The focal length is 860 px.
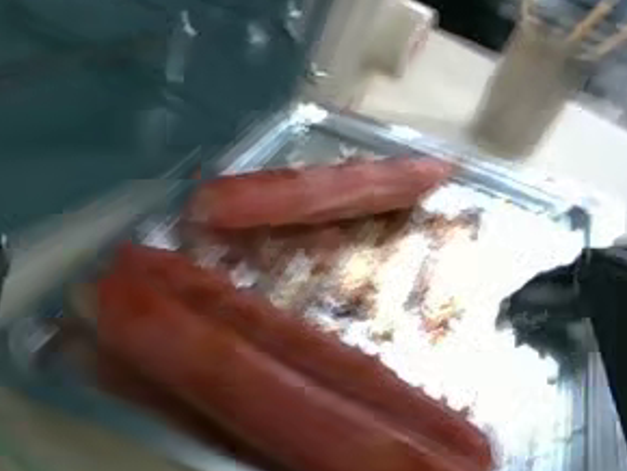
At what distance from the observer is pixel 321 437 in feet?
0.716

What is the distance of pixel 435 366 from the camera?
0.306 meters

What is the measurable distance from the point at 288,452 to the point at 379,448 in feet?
0.075

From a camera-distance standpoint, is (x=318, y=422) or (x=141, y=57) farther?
(x=141, y=57)

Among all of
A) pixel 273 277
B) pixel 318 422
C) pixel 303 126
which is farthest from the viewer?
pixel 303 126

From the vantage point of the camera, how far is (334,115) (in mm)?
451

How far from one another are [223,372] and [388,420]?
4.4 centimetres

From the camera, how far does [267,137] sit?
16.51 inches

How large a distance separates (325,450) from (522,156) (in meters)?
0.431

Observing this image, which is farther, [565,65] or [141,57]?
[565,65]

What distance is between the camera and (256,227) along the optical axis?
332mm

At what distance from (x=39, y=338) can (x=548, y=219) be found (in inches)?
11.55

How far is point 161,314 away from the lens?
23.2cm

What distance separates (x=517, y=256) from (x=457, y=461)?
0.651ft

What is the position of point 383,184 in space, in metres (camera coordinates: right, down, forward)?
(0.030, -0.022, 0.376)

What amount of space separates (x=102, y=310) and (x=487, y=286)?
188mm

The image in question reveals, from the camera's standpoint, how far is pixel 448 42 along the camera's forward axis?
731mm

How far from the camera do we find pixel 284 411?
0.221 m

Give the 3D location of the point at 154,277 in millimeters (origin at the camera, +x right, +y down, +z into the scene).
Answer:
(-46, 12, 242)

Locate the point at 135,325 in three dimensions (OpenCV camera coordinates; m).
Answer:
(-0.049, 0.025, 0.231)

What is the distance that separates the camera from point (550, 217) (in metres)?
0.452

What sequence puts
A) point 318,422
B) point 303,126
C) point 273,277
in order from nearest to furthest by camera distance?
1. point 318,422
2. point 273,277
3. point 303,126
